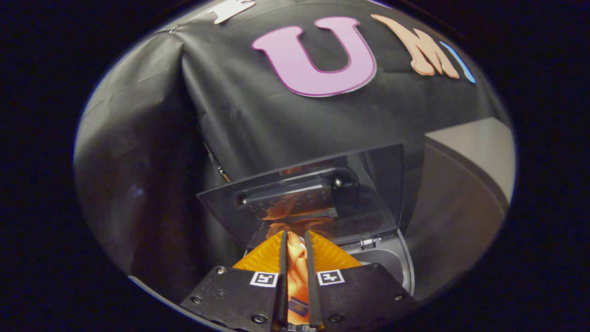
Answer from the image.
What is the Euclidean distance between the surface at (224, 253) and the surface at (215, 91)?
roughly 0.544 m

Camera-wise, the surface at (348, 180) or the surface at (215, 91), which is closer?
the surface at (348, 180)

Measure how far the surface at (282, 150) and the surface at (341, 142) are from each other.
roughly 0.177 m

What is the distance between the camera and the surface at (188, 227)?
roughly 0.278 m

